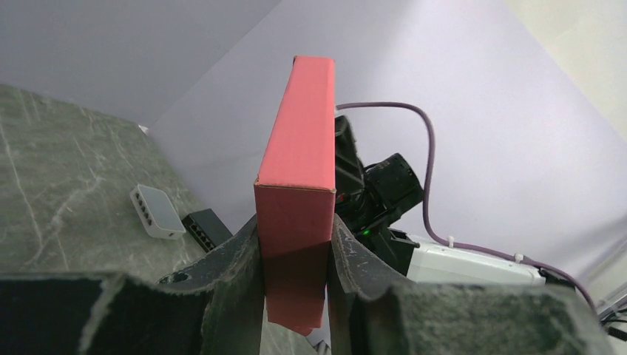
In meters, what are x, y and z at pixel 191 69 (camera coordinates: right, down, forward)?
(-0.301, -0.272, 0.787)

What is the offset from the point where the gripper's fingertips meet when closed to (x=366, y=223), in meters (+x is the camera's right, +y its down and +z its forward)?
(0.073, 0.038, 0.252)

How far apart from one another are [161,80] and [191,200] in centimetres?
29.1

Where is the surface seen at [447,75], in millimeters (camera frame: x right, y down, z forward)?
(328, -252, 771)

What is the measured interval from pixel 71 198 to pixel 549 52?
1062 millimetres

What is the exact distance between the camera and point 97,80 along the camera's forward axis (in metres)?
0.621

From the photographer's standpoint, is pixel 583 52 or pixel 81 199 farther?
pixel 583 52

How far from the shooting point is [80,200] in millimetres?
459

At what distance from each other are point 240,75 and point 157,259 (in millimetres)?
514

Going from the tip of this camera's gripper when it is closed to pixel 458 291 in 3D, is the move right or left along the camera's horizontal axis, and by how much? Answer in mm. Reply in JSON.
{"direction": "right", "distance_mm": 21}

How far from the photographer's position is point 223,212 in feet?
2.688

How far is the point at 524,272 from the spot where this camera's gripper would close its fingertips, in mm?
393

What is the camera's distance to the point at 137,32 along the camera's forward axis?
23.67 inches

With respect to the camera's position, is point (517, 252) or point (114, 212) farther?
point (517, 252)

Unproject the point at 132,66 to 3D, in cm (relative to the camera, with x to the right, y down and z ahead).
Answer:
(-37.2, -23.3, 65.5)

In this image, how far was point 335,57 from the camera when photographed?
31.38 inches

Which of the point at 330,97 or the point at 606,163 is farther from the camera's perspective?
the point at 606,163

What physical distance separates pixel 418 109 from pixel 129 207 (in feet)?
2.100

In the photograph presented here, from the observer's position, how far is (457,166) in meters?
0.766

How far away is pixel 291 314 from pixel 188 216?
55.2 cm

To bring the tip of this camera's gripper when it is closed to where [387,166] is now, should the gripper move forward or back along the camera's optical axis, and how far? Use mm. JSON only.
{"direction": "forward", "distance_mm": 259}

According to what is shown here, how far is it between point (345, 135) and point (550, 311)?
1.060ft

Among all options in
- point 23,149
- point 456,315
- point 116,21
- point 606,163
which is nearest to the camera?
point 456,315

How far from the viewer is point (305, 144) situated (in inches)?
4.53

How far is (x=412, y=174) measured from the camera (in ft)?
1.319

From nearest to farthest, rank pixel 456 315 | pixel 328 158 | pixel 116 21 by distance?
pixel 456 315
pixel 328 158
pixel 116 21

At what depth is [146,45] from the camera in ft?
2.092
